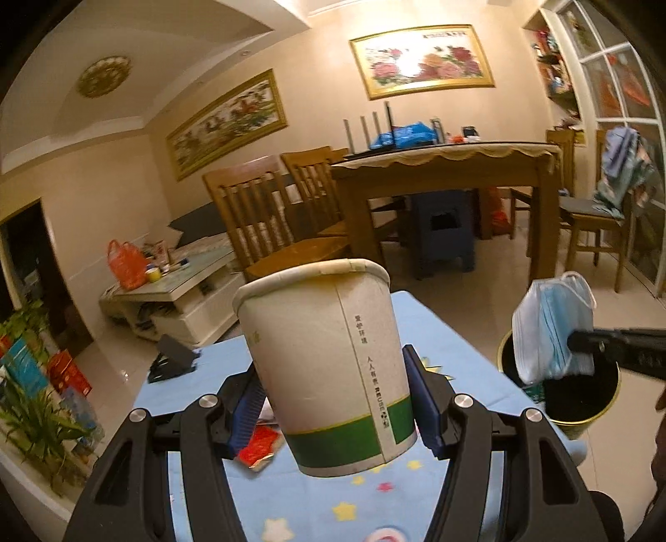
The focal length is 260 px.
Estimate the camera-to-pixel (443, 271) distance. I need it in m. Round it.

Maybe 1.6 meters.

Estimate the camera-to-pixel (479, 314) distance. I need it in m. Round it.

Maybe 1.1 meters.

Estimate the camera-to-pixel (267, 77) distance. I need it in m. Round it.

Maybe 1.9 meters.

